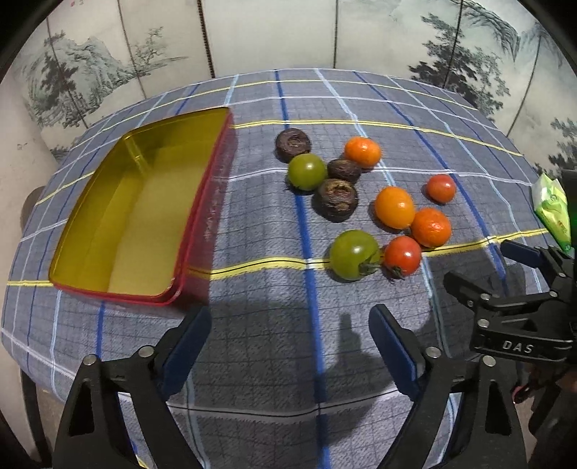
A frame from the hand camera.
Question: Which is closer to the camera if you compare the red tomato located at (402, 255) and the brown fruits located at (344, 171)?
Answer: The red tomato

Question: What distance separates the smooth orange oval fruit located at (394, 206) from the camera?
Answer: 16.8 cm

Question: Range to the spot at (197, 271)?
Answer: 14.2 cm

